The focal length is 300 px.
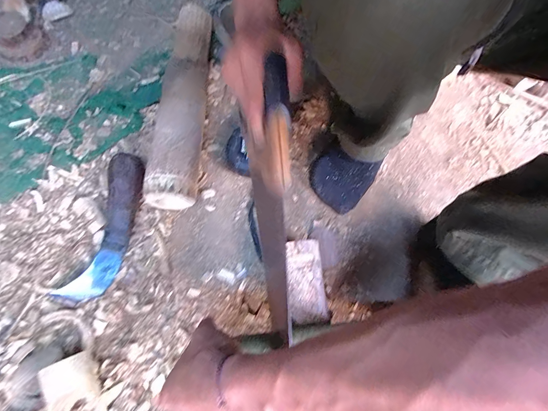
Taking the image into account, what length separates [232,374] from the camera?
22.0 cm

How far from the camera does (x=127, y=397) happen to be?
0.380 m

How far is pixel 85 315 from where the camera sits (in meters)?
0.407

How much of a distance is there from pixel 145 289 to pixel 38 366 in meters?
0.150

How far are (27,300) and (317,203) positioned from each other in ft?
1.405

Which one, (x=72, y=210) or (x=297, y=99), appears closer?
(x=297, y=99)

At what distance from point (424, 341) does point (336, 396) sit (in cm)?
6.4

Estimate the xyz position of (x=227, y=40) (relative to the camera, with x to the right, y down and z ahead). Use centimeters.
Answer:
(-9.1, -32.0, 58.5)

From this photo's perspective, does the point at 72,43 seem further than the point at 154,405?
Yes

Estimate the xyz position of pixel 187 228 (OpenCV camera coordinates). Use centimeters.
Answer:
(-13.1, 3.5, 45.8)

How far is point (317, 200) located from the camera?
480mm

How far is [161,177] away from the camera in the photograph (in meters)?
0.412

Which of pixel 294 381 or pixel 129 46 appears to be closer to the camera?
pixel 294 381

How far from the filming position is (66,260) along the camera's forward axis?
43.6cm

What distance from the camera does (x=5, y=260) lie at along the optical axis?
0.435 m

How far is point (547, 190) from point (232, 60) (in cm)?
31.6

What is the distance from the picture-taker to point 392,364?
15.6cm

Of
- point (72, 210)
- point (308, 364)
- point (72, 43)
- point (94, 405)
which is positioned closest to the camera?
point (308, 364)

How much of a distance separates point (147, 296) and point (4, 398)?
0.621ft

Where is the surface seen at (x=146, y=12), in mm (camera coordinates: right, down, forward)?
(-269, -407, 634)

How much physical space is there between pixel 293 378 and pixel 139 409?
29.6 cm

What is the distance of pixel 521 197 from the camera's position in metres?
0.282

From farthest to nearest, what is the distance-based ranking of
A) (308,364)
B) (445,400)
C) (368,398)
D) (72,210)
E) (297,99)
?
(72,210)
(297,99)
(308,364)
(368,398)
(445,400)
